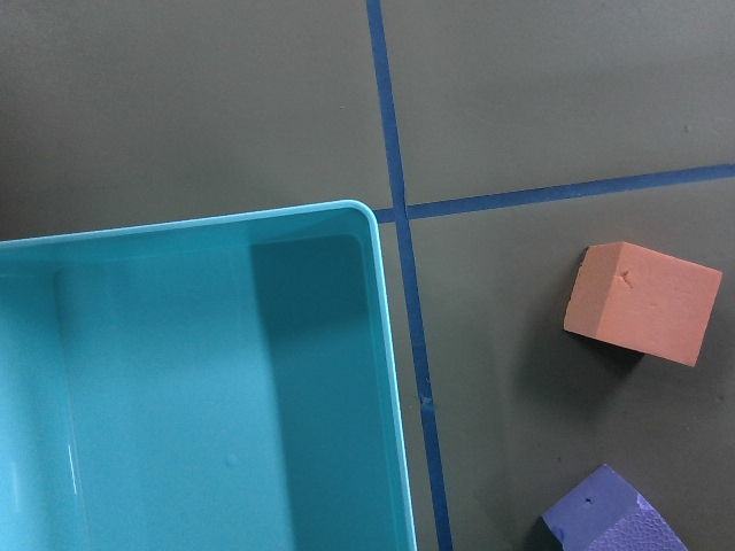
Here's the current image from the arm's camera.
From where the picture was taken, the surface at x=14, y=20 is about 37 centimetres away.
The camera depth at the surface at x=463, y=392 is 38 centimetres.
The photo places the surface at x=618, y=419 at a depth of 38 centimetres.
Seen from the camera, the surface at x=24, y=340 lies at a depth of 35 centimetres.
